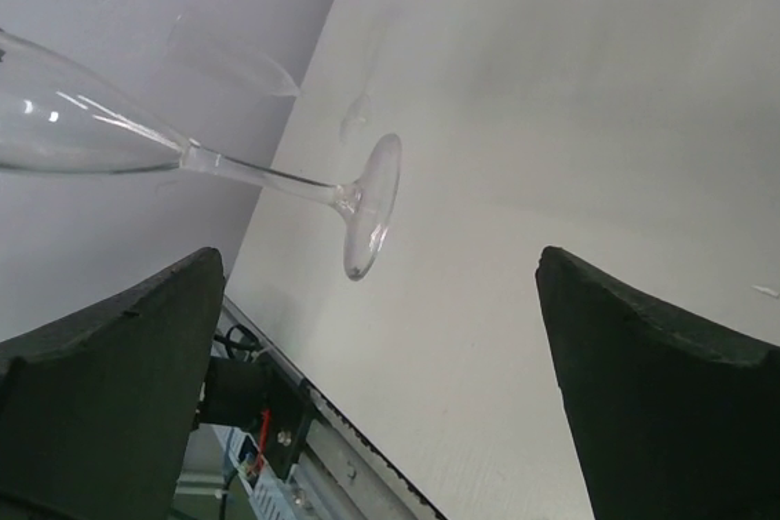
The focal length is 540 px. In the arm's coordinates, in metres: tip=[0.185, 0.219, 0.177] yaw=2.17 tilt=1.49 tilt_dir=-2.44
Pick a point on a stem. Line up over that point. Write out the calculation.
Stem: at (199, 160)
Spot straight below the gripper: (689, 354)
Gap right in the image ≈ -0.090 m
Gap up in the image ≈ 0.070 m
Image right, in the arm's axes = (cos(yaw), sin(yaw)) = (cos(2.17), sin(2.17)) = (-0.564, 0.826)
Image up, in the arm's axes = (-sin(yaw), cos(yaw)) = (-0.826, -0.564)
Move = gap right * image right + gap up * image up = -0.090 * (-0.564, 0.826) + 0.070 * (-0.826, -0.564) = (-0.007, -0.114) m
Target = tip + move = (0.185, 0.219) + (-0.007, -0.114) = (0.178, 0.105) m
Distance to move = sqrt((-0.007)^2 + (-0.114)^2) = 0.114 m
Lined up before moving (within 0.02 m)? 0.114 >= 0.02, so no
